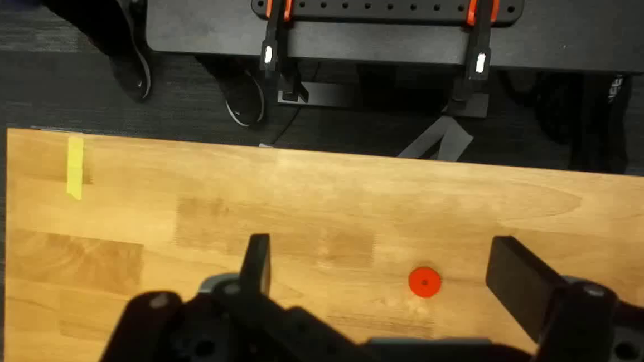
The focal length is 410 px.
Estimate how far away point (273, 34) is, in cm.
45.1
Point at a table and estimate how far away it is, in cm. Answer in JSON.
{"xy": [305, 178], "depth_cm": 52.4}
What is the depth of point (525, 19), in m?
0.440
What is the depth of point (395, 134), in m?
1.230
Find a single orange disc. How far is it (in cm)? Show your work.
Location: (424, 283)
Edge pixels: (408, 282), (441, 282)
Apparent size = 441 - 408 = 33 px
True size ≈ 3.9 cm
Distance = focal length · true size / apparent size = 410 · 3.9 / 33 = 48.5 cm
